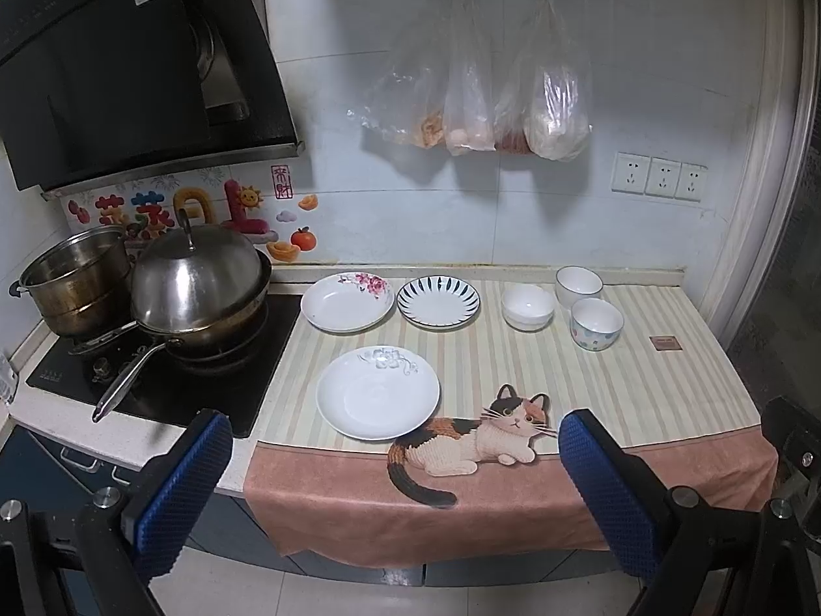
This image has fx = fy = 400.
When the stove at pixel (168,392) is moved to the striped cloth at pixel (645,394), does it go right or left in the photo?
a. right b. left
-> a
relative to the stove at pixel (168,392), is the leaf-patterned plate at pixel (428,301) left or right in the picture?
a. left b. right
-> b
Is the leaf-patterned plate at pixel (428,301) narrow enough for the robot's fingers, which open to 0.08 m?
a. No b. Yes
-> a
